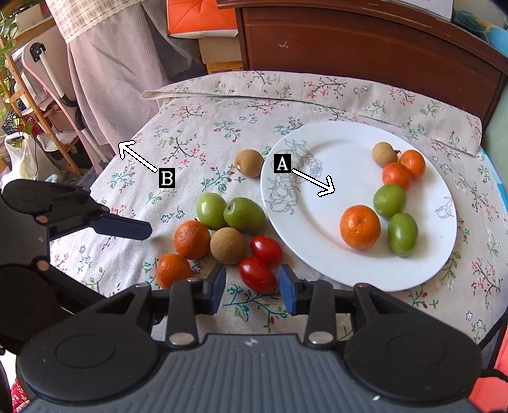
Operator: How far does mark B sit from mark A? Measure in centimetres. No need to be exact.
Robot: 58
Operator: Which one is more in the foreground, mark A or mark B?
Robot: mark A
